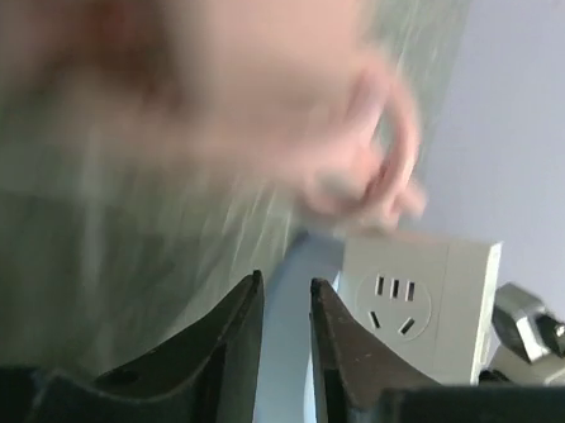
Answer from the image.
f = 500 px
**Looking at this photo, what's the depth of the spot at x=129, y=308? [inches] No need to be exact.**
5 in

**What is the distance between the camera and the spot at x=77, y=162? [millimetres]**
92 mm

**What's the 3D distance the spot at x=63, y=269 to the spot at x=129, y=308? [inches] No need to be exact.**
1 in

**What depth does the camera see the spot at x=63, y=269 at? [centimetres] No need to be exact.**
10 cm

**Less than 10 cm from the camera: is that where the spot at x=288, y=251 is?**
no

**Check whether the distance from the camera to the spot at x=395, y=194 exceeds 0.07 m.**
yes

